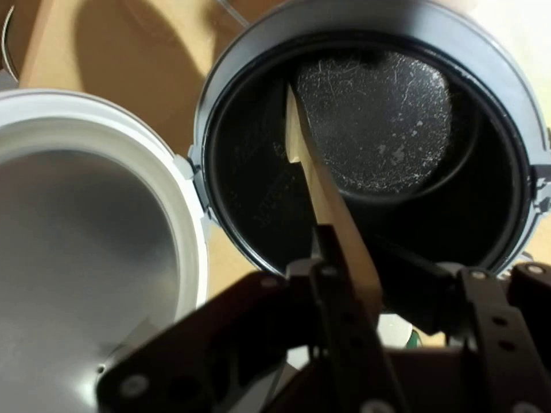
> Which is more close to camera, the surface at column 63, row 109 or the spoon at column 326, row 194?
the spoon at column 326, row 194
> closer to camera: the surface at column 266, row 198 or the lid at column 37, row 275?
the lid at column 37, row 275
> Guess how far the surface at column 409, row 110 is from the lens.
413 mm
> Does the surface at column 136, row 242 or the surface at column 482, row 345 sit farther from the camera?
the surface at column 136, row 242
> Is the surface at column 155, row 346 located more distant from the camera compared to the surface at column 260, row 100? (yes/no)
no
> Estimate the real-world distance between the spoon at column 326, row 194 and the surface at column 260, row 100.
224 mm
